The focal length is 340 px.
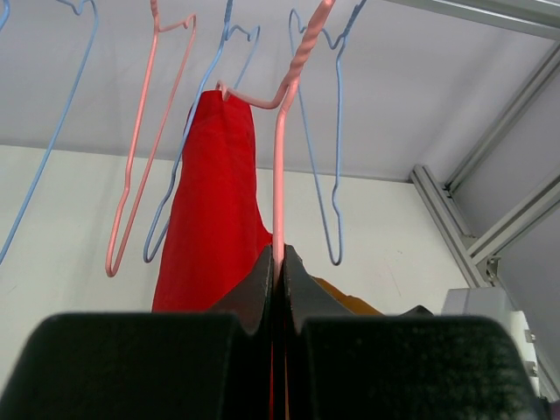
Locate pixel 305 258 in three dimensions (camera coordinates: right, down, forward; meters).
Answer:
(0.046, 0.093, 0.692)

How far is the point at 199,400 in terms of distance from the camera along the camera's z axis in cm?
3.0

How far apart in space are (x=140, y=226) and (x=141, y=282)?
12.3cm

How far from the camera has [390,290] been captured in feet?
2.24

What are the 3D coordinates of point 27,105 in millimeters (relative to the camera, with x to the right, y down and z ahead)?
(-501, -210, 664)

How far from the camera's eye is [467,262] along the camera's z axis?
29.04 inches

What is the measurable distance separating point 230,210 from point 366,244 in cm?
54.6

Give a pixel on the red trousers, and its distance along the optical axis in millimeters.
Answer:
(214, 201), 255 millimeters

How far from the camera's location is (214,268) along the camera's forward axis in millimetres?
223

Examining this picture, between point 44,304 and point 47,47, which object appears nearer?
point 44,304

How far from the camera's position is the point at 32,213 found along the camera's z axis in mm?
627

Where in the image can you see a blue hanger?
(337,175)

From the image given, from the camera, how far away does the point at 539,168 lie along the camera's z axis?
0.73 metres

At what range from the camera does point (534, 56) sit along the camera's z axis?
715 mm

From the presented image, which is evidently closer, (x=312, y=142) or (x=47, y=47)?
(x=47, y=47)

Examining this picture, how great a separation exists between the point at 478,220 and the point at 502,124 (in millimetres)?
245

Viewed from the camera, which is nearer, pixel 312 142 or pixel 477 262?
pixel 477 262

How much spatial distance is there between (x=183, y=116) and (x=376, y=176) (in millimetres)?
524

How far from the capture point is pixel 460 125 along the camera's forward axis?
83.4cm
